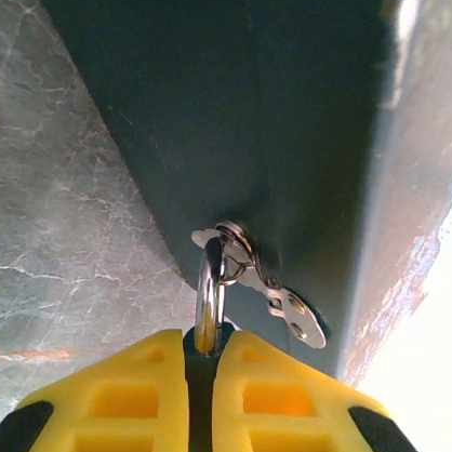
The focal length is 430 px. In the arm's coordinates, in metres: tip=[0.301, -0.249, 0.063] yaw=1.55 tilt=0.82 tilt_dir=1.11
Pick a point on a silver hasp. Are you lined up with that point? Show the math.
Silver hasp: pixel (269, 292)
Where the gripper would land if lowered straight down: (70, 233)
Offset right in the picture ~ 0.023 m
Offset up in the picture ~ 0.001 m
Picture right, in the arm's axes = (cos(yaw), sin(yaw)) = (cos(1.55), sin(1.55)) = (0.021, 1.000)
Picture up, in the arm's axes = (-sin(yaw), cos(yaw)) = (-1.000, 0.021)
Move = offset right * picture right + offset up * picture up = 0.023 * (0.021, 1.000) + 0.001 * (-1.000, 0.021) = (-0.001, 0.023) m
Goal = tip + move = (0.301, -0.249) + (-0.001, 0.023) = (0.300, -0.226) m
Distance to move = sqrt((-0.001)**2 + 0.023**2) = 0.023 m
Lined up (within 0.02 m)? 0.023 >= 0.02, so no
